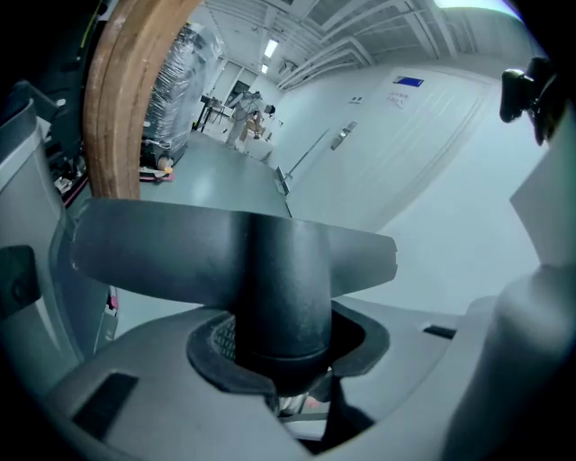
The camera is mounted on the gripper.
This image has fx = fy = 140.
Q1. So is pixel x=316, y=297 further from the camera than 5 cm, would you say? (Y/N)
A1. Y

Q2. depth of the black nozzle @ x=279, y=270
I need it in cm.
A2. 7.1

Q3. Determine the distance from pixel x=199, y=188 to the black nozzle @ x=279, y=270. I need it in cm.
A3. 121.4

